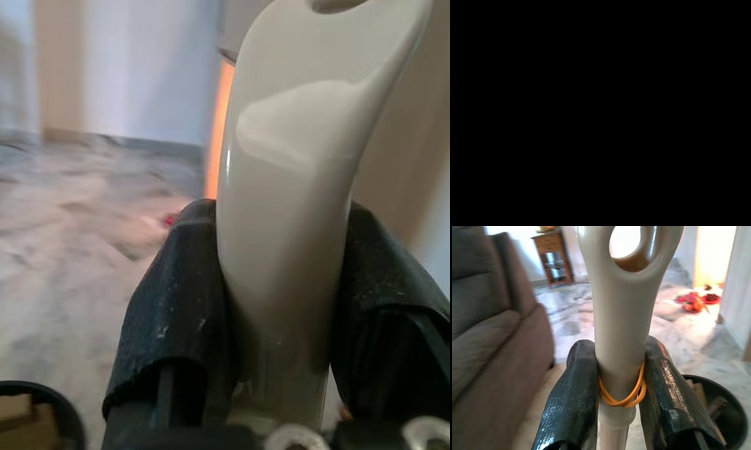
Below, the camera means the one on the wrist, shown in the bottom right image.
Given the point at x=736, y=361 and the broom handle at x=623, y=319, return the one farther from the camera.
point at x=736, y=361
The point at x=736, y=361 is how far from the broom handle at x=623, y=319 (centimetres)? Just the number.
129
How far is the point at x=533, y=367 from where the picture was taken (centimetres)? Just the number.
99
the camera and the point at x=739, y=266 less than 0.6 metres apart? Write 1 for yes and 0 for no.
0
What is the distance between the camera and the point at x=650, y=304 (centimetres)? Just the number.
7
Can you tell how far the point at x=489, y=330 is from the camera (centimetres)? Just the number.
80
